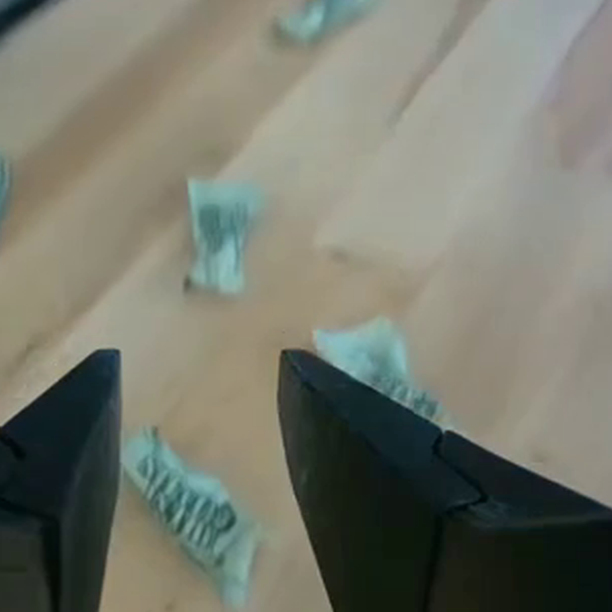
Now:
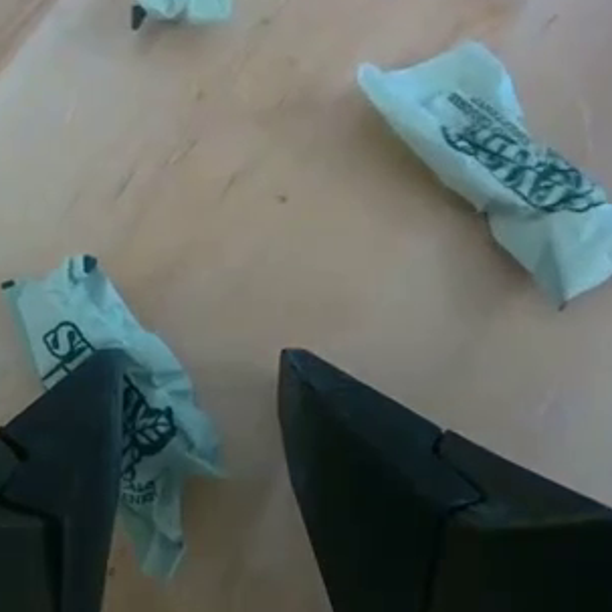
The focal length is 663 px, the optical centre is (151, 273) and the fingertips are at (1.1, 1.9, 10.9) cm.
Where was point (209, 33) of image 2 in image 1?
[228, 300]
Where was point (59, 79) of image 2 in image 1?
[134, 315]
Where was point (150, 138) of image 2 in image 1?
[189, 358]
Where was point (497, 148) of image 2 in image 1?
[390, 387]
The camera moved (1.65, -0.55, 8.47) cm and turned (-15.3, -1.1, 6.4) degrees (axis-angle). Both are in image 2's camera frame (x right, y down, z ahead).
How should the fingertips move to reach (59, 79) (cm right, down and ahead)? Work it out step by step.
Same point in image 1: (134, 315)
Lens distortion: small
With the camera's turn undone = (134, 315) rotated by (15.3, 1.1, -6.4) degrees = (141, 137)
Parallax in x = 141 - 59 = 82 px
Pixels from centre = 141 - 151 = -10 px
Depth = (focal length * move right - pixels from centre * move ahead) / parallax = (663 * 1.65 - (-10) * 8.47) / 82 = (1093.95 - (-84.7)) / 82 = 1178.65 / 82 = 14.4 cm
Right of the camera = (x - centre x) * depth / focal length = (59 - 151) * 14.4 / 663 = -2.0 cm
Down from the camera = (y - centre y) * depth / focal length = (79 - 273) * 14.4 / 663 = -4.2 cm
From the fingertips = (right, down, depth) - fingertips = (-2.0, -4.2, 14.4) - (1.1, 1.9, 10.9) = (-3.1, -6.1, 3.5) cm
Would closing now pinch that exact spot? no
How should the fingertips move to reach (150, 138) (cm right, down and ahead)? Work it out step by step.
Same point in image 1: (189, 358)
Lens distortion: small
With the camera's turn undone = (189, 358) rotated by (15.3, 1.1, -6.4) degrees = (201, 175)
Parallax in x = 201 - 150 = 51 px
Pixels from centre = 201 - 151 = 50 px
Depth = (focal length * move right - pixels from centre * move ahead) / parallax = (663 * 1.65 - 50 * 8.47) / 51 = (1093.95 - 423.5) / 51 = 670.45 / 51 = 13.1 cm
Right of the camera = (x - centre x) * depth / focal length = (150 - 151) * 13.1 / 663 = 0.0 cm
Down from the camera = (y - centre y) * depth / focal length = (138 - 273) * 13.1 / 663 = -2.7 cm
From the fingertips = (right, down, depth) - fingertips = (0.0, -2.7, 13.1) - (1.1, 1.9, 10.9) = (-1.1, -4.6, 2.2) cm
Would closing now pinch that exact spot? no
